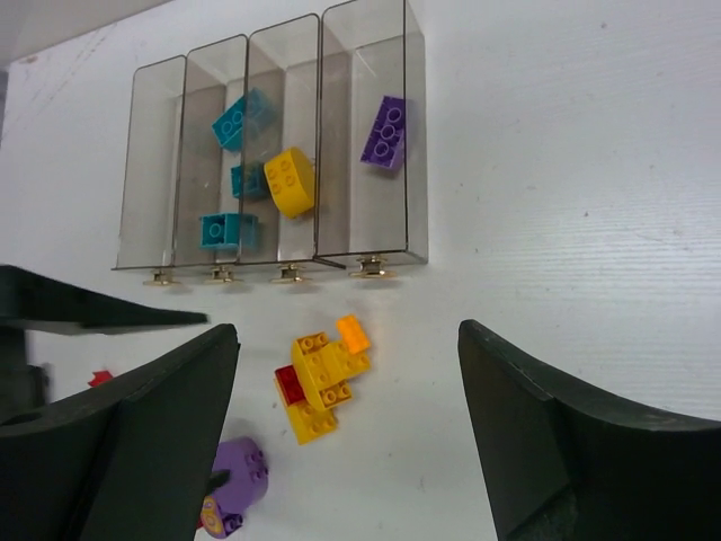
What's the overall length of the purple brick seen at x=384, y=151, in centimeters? 6.1 cm
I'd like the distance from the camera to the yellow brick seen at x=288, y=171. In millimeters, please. 408 mm
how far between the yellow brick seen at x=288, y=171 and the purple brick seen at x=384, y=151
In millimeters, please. 89 mm
